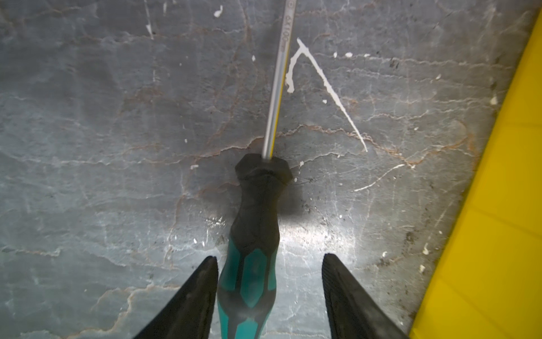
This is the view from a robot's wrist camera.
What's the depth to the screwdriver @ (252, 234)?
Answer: approx. 9.1cm
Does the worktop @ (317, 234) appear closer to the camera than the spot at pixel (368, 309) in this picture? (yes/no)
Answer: no
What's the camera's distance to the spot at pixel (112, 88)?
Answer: approx. 10.2cm
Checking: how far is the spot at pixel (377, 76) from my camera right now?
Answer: approx. 10.5cm
